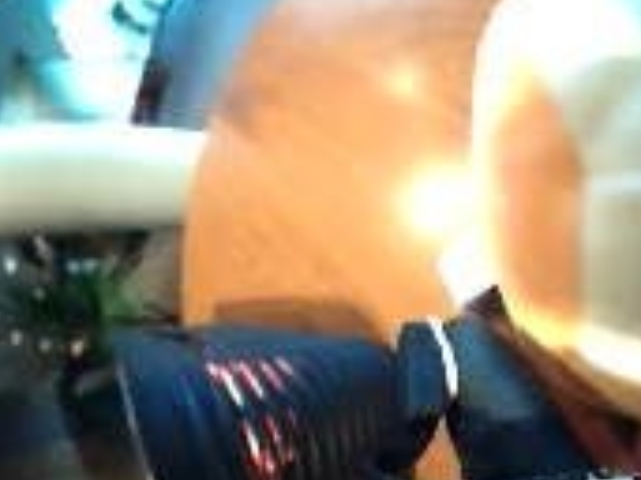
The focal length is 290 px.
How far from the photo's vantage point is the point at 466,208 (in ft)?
0.446

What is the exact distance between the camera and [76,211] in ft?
3.382

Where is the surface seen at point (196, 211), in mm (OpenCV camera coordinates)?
(-178, -46, 405)

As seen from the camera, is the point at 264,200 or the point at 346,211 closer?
the point at 346,211

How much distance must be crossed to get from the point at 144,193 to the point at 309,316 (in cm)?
127.4

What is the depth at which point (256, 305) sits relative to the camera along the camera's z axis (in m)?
0.284

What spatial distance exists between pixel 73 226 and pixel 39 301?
0.505 meters

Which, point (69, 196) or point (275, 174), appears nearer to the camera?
point (275, 174)

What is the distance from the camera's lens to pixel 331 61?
200 mm

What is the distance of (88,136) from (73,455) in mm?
1724

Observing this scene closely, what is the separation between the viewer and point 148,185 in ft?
3.885

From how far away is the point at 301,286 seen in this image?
0.227 m

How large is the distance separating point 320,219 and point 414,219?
0.243 ft

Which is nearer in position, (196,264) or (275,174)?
(275,174)

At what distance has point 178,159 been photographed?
1252mm

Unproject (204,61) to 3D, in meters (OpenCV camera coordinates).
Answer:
(-0.880, -1.486, 2.085)

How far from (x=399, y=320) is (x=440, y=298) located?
0.096 ft

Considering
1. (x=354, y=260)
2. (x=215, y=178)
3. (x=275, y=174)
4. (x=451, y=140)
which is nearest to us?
(x=451, y=140)

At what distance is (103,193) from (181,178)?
14.41 inches

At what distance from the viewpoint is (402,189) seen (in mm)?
163

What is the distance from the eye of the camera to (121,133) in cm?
112.3

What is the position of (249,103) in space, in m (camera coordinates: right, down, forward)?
(-0.068, -0.142, 0.282)

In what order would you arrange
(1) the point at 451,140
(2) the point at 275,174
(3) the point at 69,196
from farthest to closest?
(3) the point at 69,196
(2) the point at 275,174
(1) the point at 451,140
